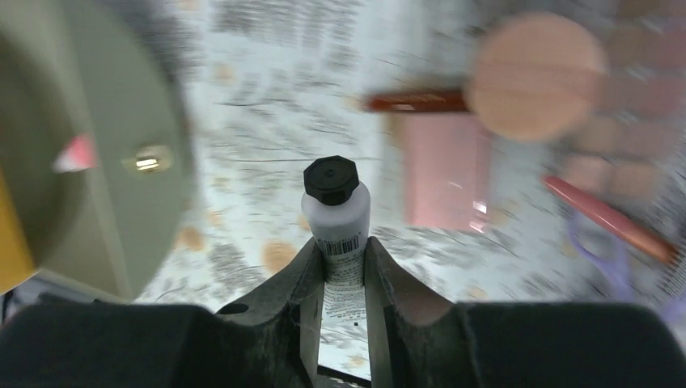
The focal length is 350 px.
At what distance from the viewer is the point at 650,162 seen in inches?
7.00

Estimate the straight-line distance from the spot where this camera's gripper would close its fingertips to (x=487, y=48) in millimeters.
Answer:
118

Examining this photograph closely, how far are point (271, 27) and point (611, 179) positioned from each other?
228mm

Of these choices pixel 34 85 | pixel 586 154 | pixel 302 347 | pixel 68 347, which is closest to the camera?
pixel 68 347

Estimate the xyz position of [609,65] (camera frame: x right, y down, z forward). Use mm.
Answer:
(129, -65, 170)

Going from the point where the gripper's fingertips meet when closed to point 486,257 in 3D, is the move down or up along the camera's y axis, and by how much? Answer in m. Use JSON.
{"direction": "down", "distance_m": 0.022}

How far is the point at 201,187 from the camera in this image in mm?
319

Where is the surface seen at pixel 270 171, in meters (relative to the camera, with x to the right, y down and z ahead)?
(-0.061, -0.021, 0.281)

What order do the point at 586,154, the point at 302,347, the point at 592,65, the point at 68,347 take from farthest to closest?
the point at 586,154 → the point at 592,65 → the point at 302,347 → the point at 68,347

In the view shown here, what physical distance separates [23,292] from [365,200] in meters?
0.599

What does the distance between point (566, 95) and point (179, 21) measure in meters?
0.270

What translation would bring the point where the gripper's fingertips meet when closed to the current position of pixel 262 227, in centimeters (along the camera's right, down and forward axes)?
(-7.2, 0.8, 15.6)

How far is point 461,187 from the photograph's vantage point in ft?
0.702

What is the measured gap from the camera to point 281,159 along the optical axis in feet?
0.897

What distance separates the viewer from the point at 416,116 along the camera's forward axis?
21.1 cm

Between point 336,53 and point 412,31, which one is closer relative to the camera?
point 412,31

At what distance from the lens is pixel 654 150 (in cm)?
17.5

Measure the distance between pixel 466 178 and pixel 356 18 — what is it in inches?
4.68

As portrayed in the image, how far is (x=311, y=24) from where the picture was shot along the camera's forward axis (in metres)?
0.227

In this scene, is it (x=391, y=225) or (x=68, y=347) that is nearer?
(x=68, y=347)

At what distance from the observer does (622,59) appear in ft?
0.547

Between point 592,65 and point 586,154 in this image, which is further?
point 586,154

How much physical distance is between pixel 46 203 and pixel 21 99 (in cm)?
9.0

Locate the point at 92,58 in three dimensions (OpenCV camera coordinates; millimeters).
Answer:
(-155, -85, 211)

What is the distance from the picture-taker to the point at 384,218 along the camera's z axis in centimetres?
25.5

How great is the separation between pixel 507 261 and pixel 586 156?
0.080 m

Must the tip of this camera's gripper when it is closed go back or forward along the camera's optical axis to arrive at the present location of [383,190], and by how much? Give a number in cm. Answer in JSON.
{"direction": "forward", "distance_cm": 9.8}
